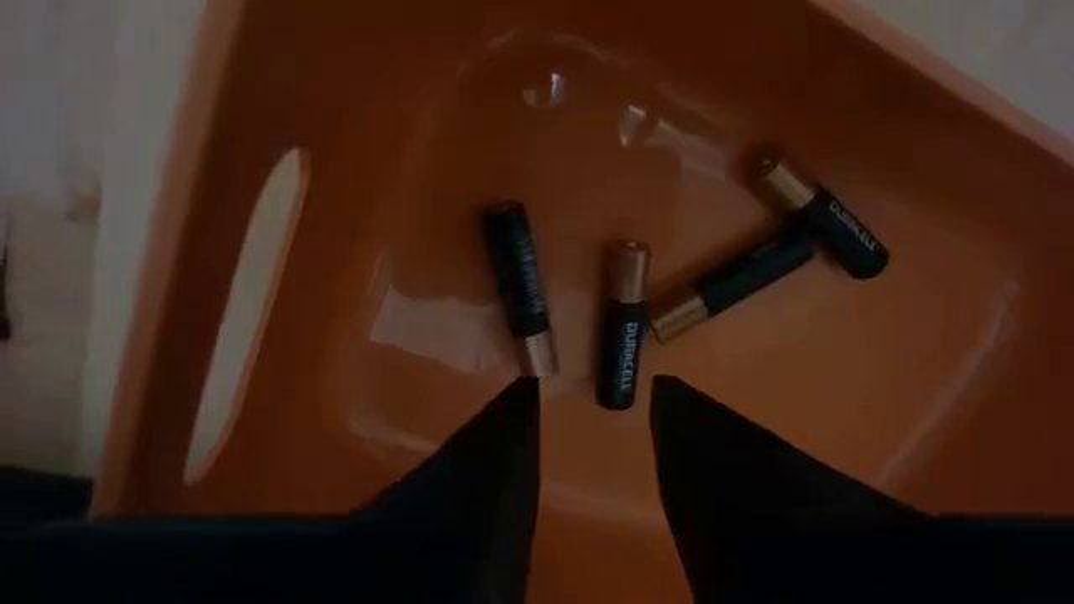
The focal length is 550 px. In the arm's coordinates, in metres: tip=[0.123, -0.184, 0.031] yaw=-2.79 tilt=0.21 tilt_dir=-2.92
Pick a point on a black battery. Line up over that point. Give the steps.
Black battery: at (620, 346)
Where the gripper would land: (556, 338)
Gap right in the picture ≈ 0.015 m
Gap up in the picture ≈ -0.001 m
Picture right, in the arm's axes = (cos(yaw), sin(yaw)) = (cos(-2.79), sin(-2.79)) = (-0.939, -0.344)
Picture up, in the arm's axes = (-sin(yaw), cos(yaw)) = (0.344, -0.939)
Move = gap right * picture right + gap up * picture up = 0.015 * (-0.939, -0.344) + (-0.001) * (0.344, -0.939) = (-0.014, -0.004) m
New position = tip + move = (0.123, -0.184) + (-0.014, -0.004) = (0.109, -0.188) m
Distance to move = sqrt((-0.014)^2 + (-0.004)^2) = 0.015 m
Already lined up (within 0.02 m)? 0.015 < 0.02, so yes
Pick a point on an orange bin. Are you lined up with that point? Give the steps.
Orange bin: at (938, 420)
Where the gripper would land: (556, 338)
Gap right in the picture ≈ 0.116 m
Gap up in the picture ≈ -0.034 m
Picture right, in the arm's axes = (cos(yaw), sin(yaw)) = (cos(-2.79), sin(-2.79)) = (-0.939, -0.344)
Picture up, in the arm's axes = (-sin(yaw), cos(yaw)) = (0.344, -0.939)
Move = gap right * picture right + gap up * picture up = 0.116 * (-0.939, -0.344) + (-0.034) * (0.344, -0.939) = (-0.121, -0.008) m
New position = tip + move = (0.123, -0.184) + (-0.121, -0.008) = (0.002, -0.192) m
Distance to move = sqrt((-0.121)^2 + (-0.008)^2) = 0.121 m
Lined up (within 0.02 m)? 0.121 >= 0.02, so no
